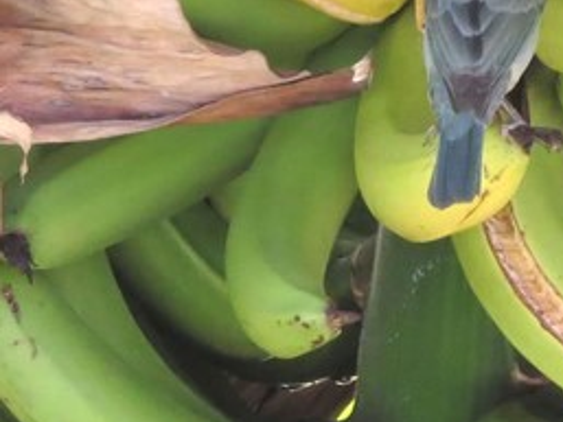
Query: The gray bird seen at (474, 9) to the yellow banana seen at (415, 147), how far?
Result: About 6.4cm.
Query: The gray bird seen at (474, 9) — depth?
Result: About 112.4cm.
